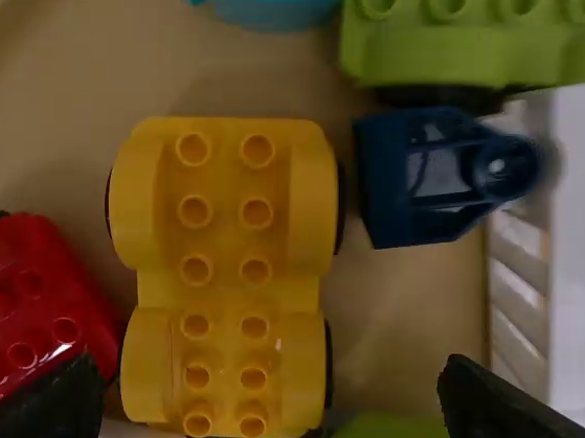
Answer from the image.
[request] Which way along the image's horizontal axis does the green block near x=467, y=39 need to go to meet the red block near x=13, y=310? Reply with left or right.
[reply] Left.
[request] For moving the red block near x=13, y=310 to the green block near x=467, y=39, state the direction in the image: up or down.
[reply] Up.
[request] Is a 4in forward movement of the gripper going to overshoot the green block near x=467, y=39 with the fingertips? Answer yes or no.
[reply] Yes.
